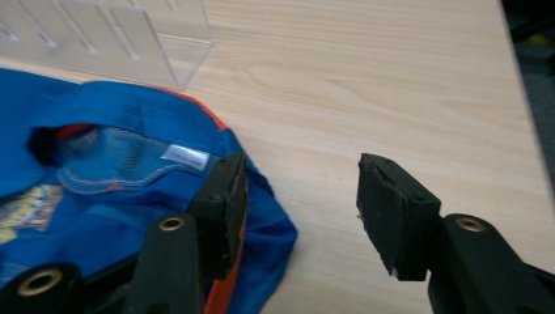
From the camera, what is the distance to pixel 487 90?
0.216 meters

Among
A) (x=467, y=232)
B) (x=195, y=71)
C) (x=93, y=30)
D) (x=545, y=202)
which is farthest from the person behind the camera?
(x=195, y=71)

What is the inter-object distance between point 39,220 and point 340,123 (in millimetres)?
207

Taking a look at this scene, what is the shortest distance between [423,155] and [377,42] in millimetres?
124

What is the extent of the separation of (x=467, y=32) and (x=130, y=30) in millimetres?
281

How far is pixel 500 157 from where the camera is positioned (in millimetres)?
184

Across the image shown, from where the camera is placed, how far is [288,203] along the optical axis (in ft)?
0.585

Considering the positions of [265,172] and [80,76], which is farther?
[80,76]

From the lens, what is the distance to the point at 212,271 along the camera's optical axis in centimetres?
7.4

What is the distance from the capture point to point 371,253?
0.517ft

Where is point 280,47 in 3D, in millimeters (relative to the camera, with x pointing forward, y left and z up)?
(264, -3, 101)

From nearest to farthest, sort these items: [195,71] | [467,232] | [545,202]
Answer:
[467,232], [545,202], [195,71]

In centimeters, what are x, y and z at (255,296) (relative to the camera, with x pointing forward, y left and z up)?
(14.8, 1.1, -7.3)

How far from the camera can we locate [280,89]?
0.766ft

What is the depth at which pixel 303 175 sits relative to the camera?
18.8 cm

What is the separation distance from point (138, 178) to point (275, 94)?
12.1cm

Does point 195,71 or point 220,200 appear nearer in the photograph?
point 220,200

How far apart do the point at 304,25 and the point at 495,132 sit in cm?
18.9

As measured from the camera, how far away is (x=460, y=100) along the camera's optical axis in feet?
0.698

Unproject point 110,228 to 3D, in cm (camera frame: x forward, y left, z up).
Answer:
(14.4, 8.5, -3.6)

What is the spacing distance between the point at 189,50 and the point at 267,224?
0.200 m

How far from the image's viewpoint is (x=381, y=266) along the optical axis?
0.153 metres

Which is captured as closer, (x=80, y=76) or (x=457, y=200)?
(x=457, y=200)
